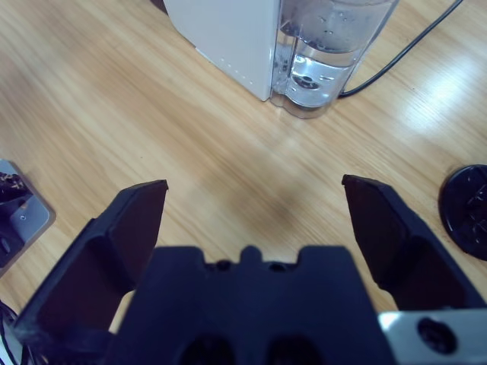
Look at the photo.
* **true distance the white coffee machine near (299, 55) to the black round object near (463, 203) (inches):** 9.5
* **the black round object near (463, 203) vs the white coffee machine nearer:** white coffee machine
